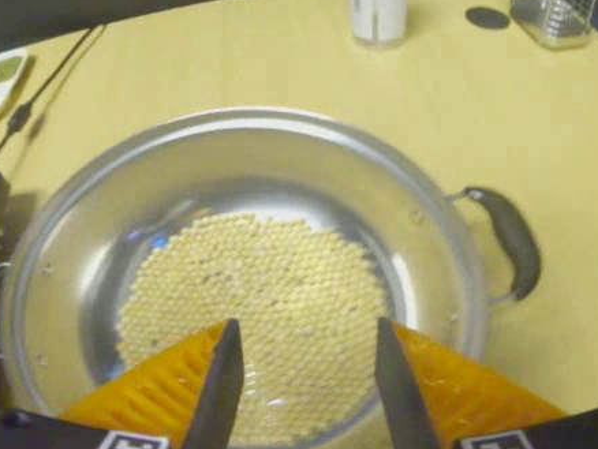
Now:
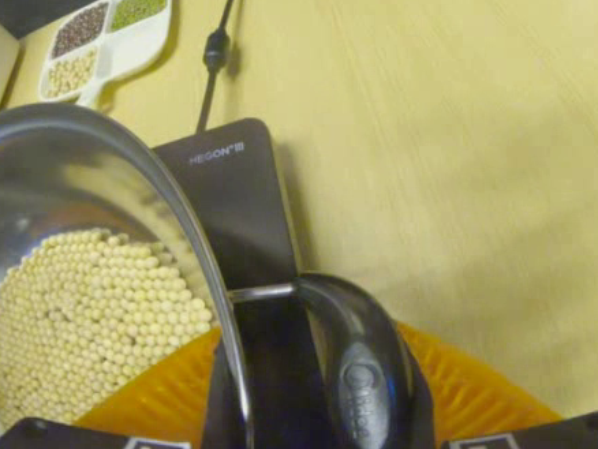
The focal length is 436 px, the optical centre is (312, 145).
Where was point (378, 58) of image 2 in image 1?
[116, 137]
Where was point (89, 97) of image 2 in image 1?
out of view
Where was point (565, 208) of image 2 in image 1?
[178, 275]
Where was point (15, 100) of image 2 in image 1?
out of view
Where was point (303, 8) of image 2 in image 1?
[96, 90]
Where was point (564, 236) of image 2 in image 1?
[167, 297]
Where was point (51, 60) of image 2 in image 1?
out of view
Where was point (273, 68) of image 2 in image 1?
[53, 136]
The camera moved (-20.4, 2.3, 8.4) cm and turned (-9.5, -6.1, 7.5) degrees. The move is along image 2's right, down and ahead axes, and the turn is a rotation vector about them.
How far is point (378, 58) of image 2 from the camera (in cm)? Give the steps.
Same point in image 1: (116, 137)
Lens distortion: too large to triangulate
Estimated depth: about 32.6 cm
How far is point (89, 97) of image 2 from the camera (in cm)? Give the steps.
Same point in image 1: out of view, so can't triangulate
Estimated depth: about 35.5 cm
